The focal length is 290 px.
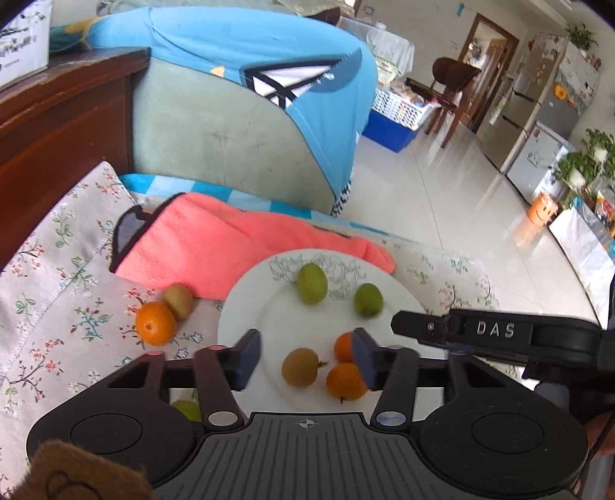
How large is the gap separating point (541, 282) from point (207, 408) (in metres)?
1.728

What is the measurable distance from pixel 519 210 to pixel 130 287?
251.3 cm

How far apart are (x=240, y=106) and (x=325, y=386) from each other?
1.031ft

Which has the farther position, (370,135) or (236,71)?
(370,135)

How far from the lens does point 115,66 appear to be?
0.675 feet

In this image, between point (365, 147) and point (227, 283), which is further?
point (365, 147)

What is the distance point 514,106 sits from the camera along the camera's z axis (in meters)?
2.164

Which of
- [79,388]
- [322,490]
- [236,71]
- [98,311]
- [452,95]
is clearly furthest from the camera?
[452,95]

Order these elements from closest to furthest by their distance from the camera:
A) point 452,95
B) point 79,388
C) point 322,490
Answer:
point 322,490 → point 79,388 → point 452,95

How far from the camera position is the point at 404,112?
1.418 metres

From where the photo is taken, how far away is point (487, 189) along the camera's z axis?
181.5 centimetres

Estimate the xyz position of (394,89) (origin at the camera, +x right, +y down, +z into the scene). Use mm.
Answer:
(497, -1017, 1380)

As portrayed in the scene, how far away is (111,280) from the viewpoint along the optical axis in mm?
225

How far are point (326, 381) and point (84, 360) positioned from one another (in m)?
0.193

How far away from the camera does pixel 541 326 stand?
3.63 inches

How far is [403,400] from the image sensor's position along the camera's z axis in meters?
0.067

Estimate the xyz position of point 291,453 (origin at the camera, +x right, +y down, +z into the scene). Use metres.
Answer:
(-0.003, 0.036, 0.047)

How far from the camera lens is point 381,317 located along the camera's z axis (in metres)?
0.273

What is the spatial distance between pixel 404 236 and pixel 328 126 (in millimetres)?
776

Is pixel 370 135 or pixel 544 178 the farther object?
pixel 544 178

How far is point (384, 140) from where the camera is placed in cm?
159.9

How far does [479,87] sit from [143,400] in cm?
515.7

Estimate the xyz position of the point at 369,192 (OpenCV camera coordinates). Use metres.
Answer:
(0.257, -0.310, 1.163)
